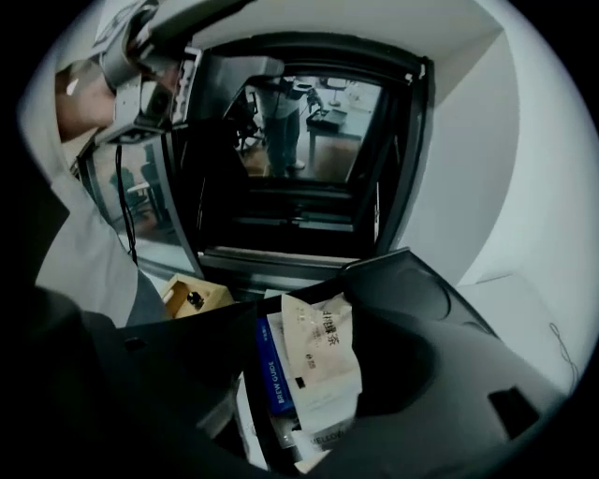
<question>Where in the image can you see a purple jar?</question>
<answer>no purple jar in this image</answer>
<question>Depth to the small wooden box, please. (Unit: inches) Spell it out.</question>
<answer>twenty-three inches</answer>
